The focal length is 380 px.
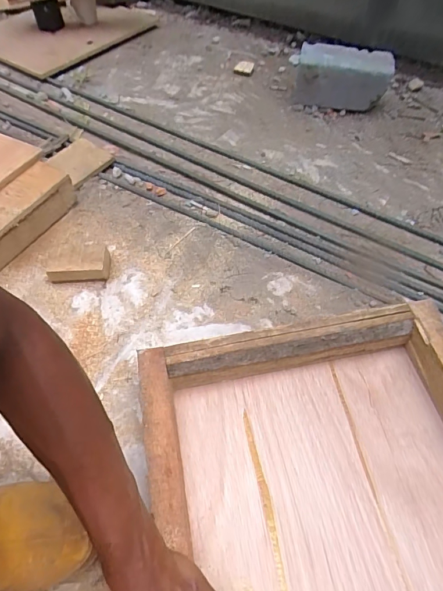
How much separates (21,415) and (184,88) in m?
0.981

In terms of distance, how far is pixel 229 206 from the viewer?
745 millimetres

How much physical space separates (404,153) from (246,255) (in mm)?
455

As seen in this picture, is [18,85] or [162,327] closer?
[162,327]

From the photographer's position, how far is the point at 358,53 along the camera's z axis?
878 mm

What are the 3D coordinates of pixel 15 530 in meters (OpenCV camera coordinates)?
(-0.214, 0.244, 0.399)

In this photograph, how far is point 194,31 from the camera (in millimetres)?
1321

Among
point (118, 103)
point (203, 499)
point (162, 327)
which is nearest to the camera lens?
point (203, 499)

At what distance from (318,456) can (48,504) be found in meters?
0.317

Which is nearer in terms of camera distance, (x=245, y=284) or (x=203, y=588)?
(x=203, y=588)

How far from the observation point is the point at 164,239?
70.1 centimetres

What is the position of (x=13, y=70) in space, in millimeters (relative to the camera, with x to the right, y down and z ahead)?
(-616, -668, 1138)

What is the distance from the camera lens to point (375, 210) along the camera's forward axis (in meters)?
0.741

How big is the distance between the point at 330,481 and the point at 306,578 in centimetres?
10.2

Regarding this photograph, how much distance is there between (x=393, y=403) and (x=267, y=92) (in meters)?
0.824

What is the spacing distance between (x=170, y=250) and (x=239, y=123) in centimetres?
42.9

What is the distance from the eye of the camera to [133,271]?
0.667 metres

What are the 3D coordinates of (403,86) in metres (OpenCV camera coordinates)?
(0.471, -0.542, 0.994)

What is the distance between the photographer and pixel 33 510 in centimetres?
41.6

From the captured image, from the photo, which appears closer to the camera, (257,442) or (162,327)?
(257,442)

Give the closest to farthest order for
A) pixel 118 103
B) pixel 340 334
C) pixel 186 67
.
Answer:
pixel 340 334 < pixel 118 103 < pixel 186 67

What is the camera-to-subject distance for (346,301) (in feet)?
2.020

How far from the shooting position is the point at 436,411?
1.670 ft
